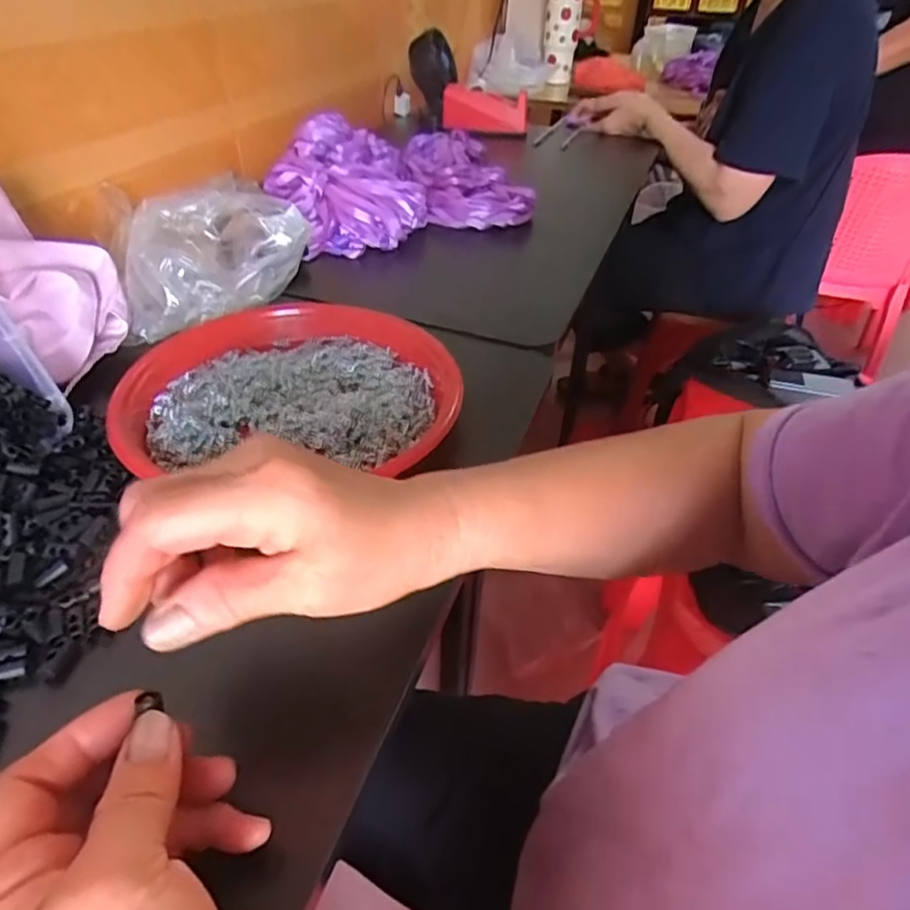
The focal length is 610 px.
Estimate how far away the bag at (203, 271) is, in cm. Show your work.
Edges: (123, 284), (306, 220)
Physical size ~ 16.7 cm
Size in pixels = sqrt((306 - 123)**2 + (284 - 220)**2) = 194 px
Depth = focal length * physical size / size in pixels = 610 * 16.7 / 194 = 52.5 cm
